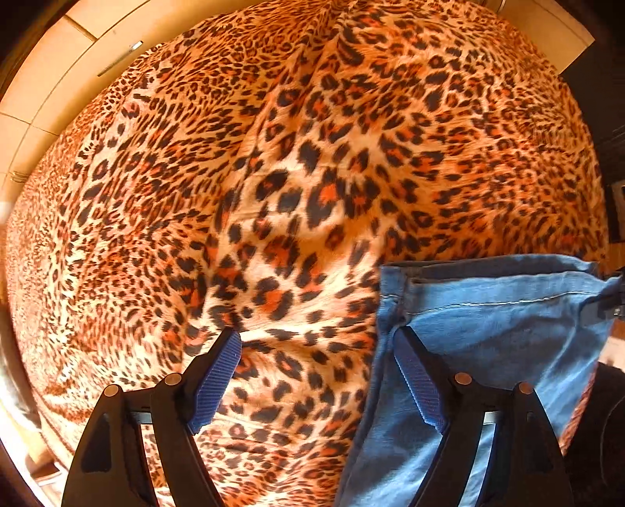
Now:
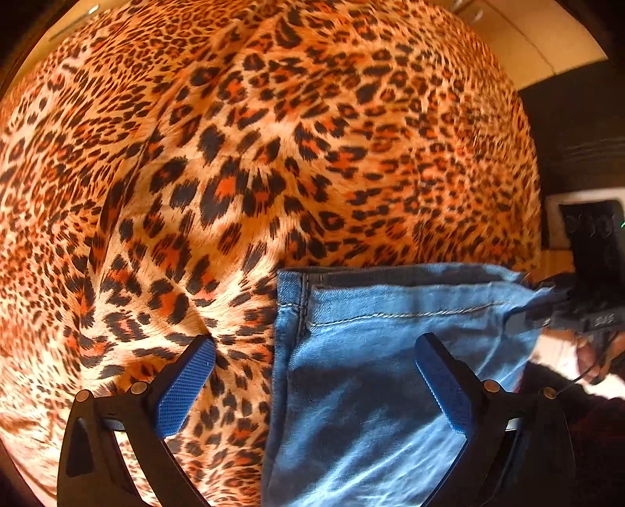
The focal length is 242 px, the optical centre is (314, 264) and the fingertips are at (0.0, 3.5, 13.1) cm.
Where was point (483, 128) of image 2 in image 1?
[539, 119]
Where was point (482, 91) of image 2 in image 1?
[530, 82]
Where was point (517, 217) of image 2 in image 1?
[583, 205]
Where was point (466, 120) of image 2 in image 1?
[523, 113]
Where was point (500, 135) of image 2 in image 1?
[556, 123]
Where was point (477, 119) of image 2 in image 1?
[533, 111]
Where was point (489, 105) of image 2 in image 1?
[540, 95]
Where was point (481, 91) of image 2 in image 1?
[530, 82]
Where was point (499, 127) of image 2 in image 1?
[553, 116]
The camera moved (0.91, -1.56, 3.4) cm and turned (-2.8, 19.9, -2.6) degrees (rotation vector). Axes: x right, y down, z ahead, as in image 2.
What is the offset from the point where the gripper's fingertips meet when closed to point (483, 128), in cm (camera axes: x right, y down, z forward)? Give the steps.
In image 1: (539, 119)
Lens distortion: too large to triangulate
Estimated depth ≈ 14.8 cm
Right of the camera ≈ 14.9 cm
Down from the camera ≈ -12.1 cm
From the fingertips = (right, down, depth) − fingertips = (14.9, -12.1, 14.8) − (0.0, 3.5, 13.1) = (14.9, -15.6, 1.7) cm
Between the fingers? no
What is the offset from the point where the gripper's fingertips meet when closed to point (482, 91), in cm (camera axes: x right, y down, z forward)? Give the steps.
In image 1: (530, 82)
Lens distortion: too large to triangulate
Estimated depth ≈ 14.5 cm
Right of the camera ≈ 16.6 cm
Down from the camera ≈ -17.1 cm
From the fingertips = (right, down, depth) − fingertips = (16.6, -17.1, 14.5) − (0.0, 3.5, 13.1) = (16.6, -20.6, 1.4) cm
Between the fingers? no
